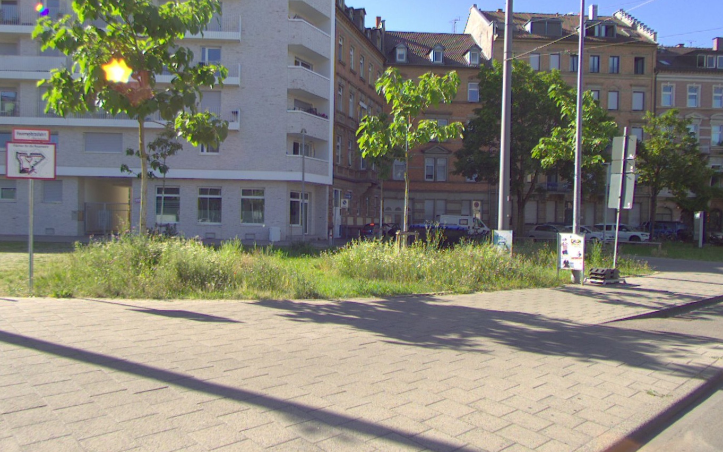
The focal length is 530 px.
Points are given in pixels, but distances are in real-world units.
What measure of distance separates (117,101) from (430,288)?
673cm

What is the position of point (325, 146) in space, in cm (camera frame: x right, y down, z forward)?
(-257, -538, 3696)

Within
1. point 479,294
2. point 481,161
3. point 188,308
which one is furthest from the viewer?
point 481,161

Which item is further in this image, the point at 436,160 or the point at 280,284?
the point at 436,160

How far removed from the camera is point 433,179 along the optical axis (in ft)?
165

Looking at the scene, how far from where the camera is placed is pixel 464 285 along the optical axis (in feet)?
36.7

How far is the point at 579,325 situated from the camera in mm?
7986

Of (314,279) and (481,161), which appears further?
(481,161)

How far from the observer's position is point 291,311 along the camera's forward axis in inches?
299

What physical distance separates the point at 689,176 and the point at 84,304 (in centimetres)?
3681

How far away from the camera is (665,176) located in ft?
115

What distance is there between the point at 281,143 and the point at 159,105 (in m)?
24.6

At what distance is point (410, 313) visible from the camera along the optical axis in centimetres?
800

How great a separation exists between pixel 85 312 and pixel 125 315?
1.96 ft

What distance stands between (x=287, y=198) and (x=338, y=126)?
7.45m

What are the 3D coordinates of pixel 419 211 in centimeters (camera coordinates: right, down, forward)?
(532, -135, 5030)

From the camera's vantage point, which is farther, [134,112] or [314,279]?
[314,279]

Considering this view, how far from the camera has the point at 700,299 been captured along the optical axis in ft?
39.0

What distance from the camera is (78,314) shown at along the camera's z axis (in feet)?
21.6

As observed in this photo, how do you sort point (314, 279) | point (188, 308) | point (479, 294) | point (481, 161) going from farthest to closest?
point (481, 161) → point (314, 279) → point (479, 294) → point (188, 308)

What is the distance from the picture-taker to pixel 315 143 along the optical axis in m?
37.5

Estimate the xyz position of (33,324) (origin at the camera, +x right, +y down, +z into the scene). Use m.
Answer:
(-3.84, 1.11, 5.83)

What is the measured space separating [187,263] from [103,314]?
3081mm
